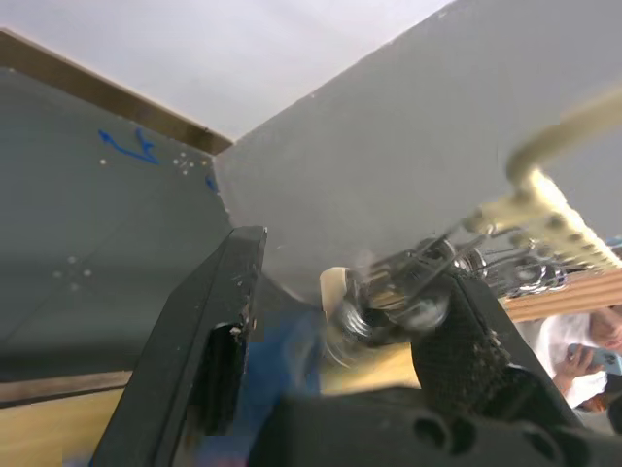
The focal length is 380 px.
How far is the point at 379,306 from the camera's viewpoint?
0.276 feet

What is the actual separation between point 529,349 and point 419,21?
1014 millimetres

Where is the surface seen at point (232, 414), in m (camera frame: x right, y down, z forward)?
(-0.014, 0.032, 0.068)

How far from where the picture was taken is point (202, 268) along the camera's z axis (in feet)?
0.250

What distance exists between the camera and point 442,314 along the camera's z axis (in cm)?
7.8

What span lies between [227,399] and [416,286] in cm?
4.3

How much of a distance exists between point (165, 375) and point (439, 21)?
1010 millimetres

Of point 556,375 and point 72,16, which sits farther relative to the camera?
point 556,375

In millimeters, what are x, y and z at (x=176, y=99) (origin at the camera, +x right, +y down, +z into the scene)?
(-327, -330, 923)

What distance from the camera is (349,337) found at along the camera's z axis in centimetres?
8.7

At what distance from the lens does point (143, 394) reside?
54 mm

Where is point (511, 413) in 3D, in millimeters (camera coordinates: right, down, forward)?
(34, 30, 65)

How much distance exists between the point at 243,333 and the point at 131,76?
0.931m

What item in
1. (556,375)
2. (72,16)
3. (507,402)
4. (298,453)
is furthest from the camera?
(556,375)

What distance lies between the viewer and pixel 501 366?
0.064 m

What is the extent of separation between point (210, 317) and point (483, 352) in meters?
0.049

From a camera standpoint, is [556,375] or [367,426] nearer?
[367,426]

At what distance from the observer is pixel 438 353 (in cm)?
7.9

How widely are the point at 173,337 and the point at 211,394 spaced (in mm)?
13

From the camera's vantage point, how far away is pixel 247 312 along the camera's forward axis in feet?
0.216

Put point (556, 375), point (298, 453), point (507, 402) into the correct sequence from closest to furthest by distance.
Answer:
point (298, 453), point (507, 402), point (556, 375)

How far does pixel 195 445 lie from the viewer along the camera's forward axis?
5.8 centimetres

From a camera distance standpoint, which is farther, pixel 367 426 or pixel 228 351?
pixel 228 351
